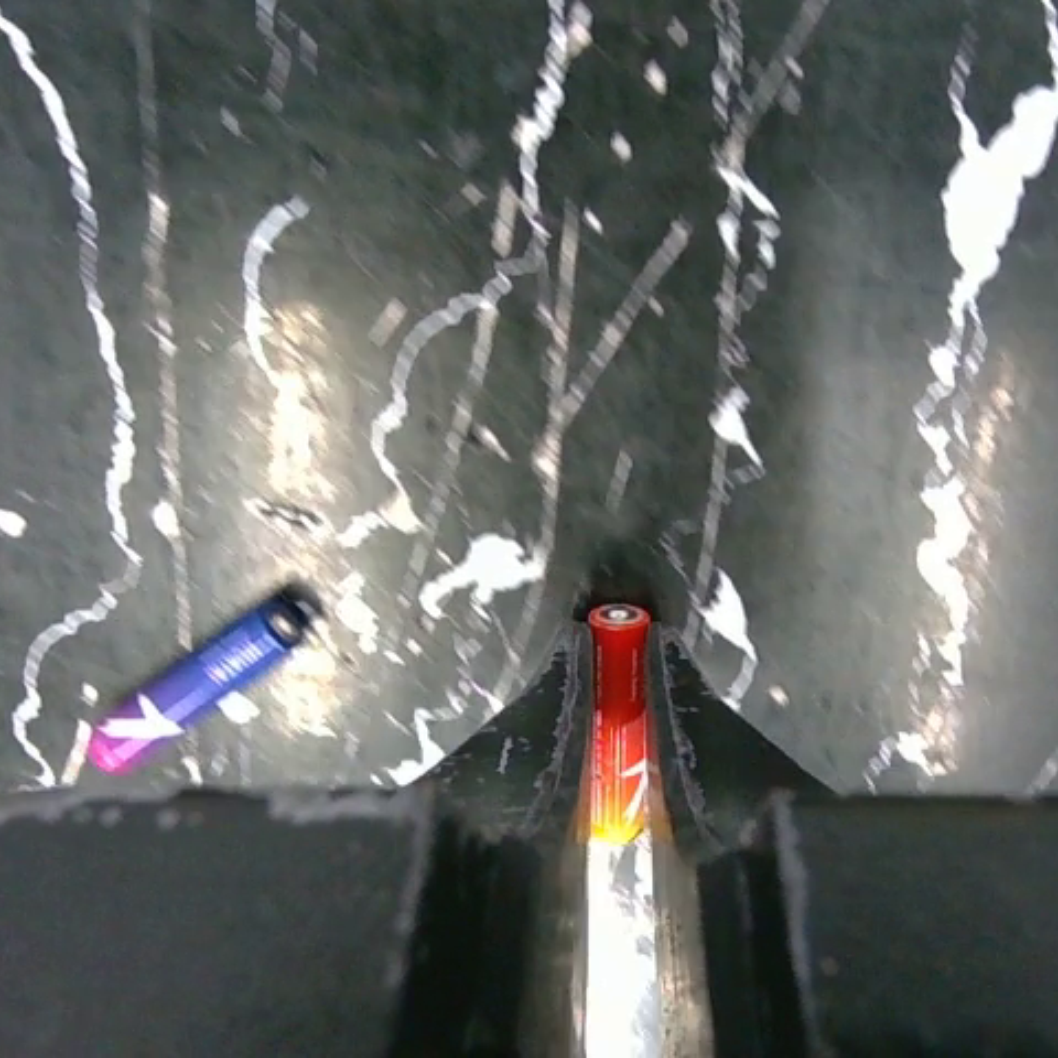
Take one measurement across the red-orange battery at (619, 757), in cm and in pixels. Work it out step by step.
Actual span ≈ 4.3 cm
Opposite edges: (619, 605), (619, 843)
Span in pixels = 843 - 605 = 238 px
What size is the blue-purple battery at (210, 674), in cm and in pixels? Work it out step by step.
Actual span ≈ 4.7 cm
Opposite edges: (91, 762), (312, 601)
Span in pixels = √((312 - 91)² + (762 - 601)²) = 273 px
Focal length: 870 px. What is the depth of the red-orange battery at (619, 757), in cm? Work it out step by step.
Depth = focal length · actual span / span in pixels = 870 · 4.3 / 238 = 15.7 cm
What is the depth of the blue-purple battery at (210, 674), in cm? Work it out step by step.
Depth = focal length · actual span / span in pixels = 870 · 4.7 / 273 = 15.0 cm
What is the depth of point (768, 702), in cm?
15.9
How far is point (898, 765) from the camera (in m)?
0.164
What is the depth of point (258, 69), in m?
0.123
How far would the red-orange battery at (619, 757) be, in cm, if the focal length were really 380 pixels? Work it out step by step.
Depth = focal length · actual span / span in pixels = 380 · 4.3 / 238 = 6.9 cm
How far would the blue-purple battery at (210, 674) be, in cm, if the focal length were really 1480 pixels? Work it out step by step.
Depth = focal length · actual span / span in pixels = 1480 · 4.7 / 273 = 25.5 cm
